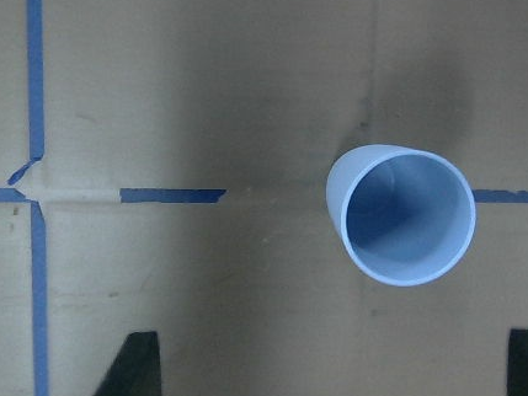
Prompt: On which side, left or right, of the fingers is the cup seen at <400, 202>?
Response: Right

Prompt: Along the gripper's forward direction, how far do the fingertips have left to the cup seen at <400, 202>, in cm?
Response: ~25.9 cm

